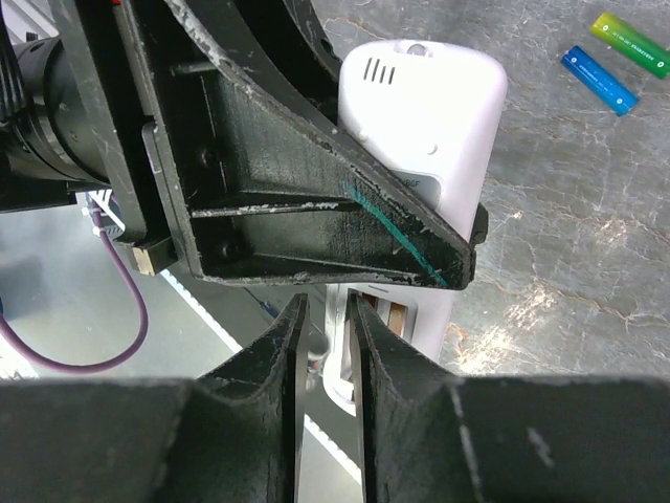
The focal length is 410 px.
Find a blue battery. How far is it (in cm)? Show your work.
Pixel: (578, 62)
Edge pixels: (569, 51), (630, 108)
Size in the image = sqrt((630 - 569)^2 + (108 - 51)^2) = 83 px
Physical size ≈ 4.2 cm
Distance = focal length * physical size / size in the image = 410 * 4.2 / 83 = 20.7 cm
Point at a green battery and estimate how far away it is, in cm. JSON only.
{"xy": [612, 30], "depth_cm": 19.7}
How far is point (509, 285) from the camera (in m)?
0.257
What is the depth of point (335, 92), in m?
0.131
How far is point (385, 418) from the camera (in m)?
0.067
